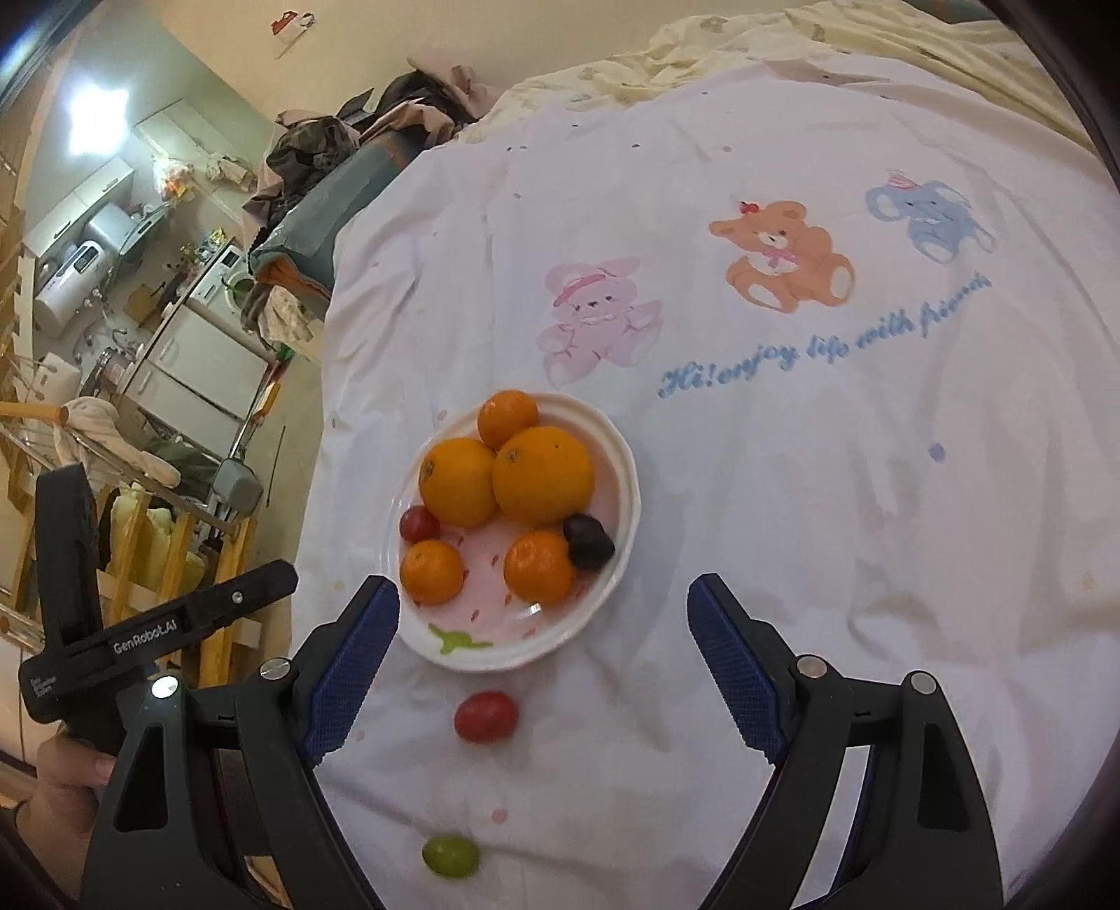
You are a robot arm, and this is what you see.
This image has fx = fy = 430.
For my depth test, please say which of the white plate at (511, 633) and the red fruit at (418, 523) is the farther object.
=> the red fruit
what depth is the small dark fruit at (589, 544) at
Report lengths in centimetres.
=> 22.9 centimetres
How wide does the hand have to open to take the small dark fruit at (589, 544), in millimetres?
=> 24 millimetres
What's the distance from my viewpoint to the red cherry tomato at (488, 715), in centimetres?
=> 21.5 centimetres
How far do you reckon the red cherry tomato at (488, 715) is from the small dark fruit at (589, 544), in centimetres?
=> 11.5 centimetres
